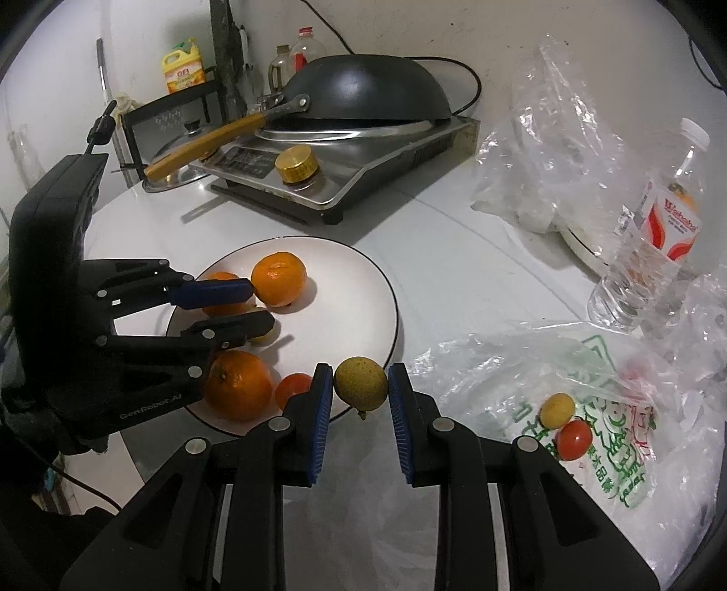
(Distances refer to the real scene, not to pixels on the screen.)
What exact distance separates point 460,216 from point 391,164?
0.354ft

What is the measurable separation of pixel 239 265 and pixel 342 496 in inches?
8.04

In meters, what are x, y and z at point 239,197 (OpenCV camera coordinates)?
(-0.182, -0.150, 0.378)

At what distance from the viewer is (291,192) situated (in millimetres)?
244

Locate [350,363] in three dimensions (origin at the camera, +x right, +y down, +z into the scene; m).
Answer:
(-0.004, 0.029, 0.120)

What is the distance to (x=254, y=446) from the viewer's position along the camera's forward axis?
0.220ft

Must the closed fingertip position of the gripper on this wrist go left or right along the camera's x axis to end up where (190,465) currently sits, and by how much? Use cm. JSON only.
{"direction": "left", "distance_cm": 4.7}

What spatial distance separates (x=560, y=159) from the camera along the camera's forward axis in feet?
0.597

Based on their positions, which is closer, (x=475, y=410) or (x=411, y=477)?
(x=411, y=477)

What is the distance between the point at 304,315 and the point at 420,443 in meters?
0.160

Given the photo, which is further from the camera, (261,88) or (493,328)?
(261,88)

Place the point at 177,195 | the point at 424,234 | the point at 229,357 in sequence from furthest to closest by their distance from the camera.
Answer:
the point at 177,195, the point at 424,234, the point at 229,357

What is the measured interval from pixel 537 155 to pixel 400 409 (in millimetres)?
259

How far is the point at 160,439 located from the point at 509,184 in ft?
1.421

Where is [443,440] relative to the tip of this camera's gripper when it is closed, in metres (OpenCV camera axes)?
(0.023, 0.005, -0.058)

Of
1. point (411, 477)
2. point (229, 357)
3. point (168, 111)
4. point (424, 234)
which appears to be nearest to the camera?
point (411, 477)

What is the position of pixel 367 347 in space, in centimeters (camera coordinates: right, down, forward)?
(0.5, 3.4, 18.8)

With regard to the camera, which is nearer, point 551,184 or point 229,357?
point 229,357

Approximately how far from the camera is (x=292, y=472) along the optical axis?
6.5cm

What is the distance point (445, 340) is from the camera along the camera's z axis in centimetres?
21.0

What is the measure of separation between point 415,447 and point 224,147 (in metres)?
0.447

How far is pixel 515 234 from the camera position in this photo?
30.4cm

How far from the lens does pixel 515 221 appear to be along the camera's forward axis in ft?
1.052

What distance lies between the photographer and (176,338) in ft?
0.394

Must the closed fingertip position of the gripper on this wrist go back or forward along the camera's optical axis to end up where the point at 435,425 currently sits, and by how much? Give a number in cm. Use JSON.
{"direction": "back", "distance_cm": 5.2}

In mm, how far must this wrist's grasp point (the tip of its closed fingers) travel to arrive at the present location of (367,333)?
68

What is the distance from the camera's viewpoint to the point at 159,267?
0.515 ft
